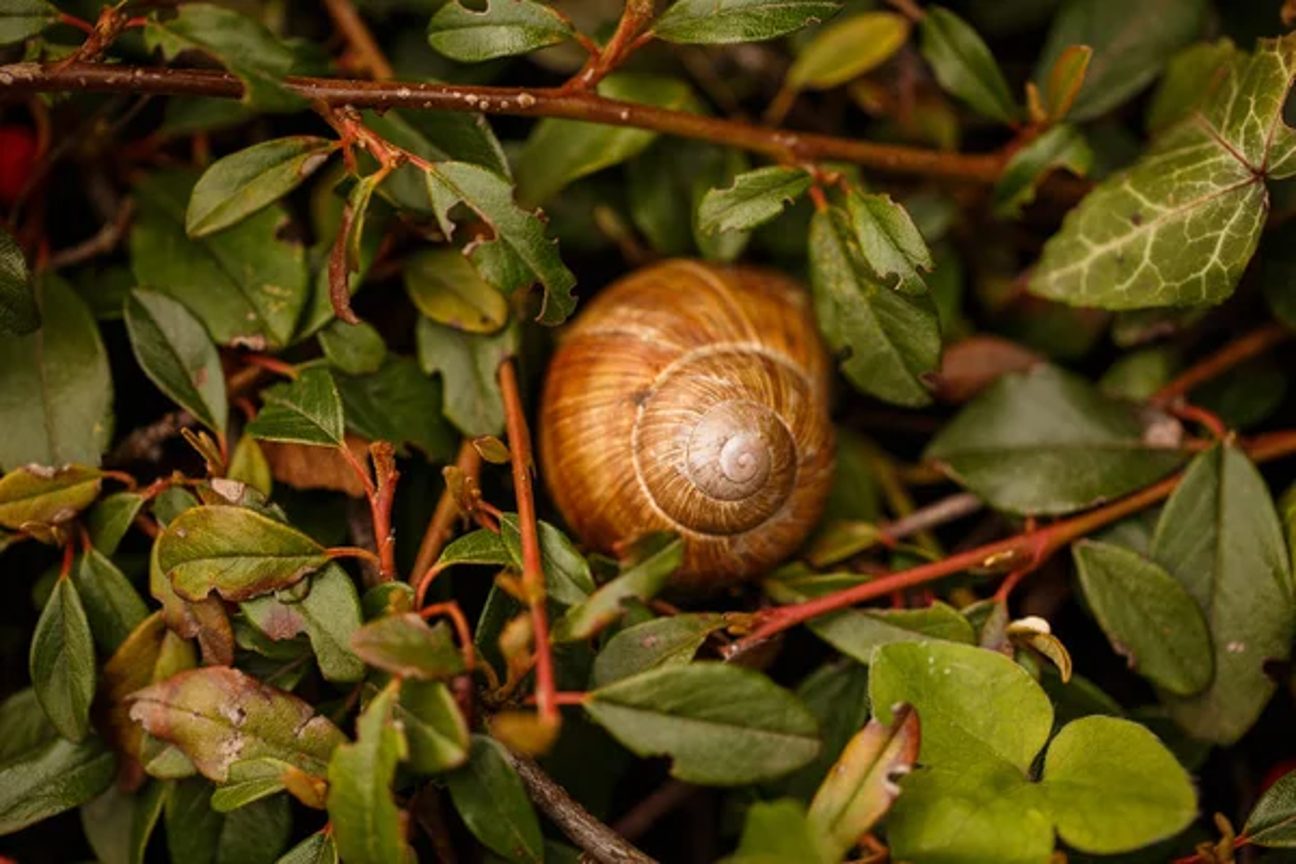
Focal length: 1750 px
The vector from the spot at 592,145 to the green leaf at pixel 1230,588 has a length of 9 cm.
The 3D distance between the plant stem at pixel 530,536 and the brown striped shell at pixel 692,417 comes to 3 cm.
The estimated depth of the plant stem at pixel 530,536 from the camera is 18 cm.
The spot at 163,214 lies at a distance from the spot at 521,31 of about 5 cm.
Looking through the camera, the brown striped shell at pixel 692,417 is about 20 cm away.
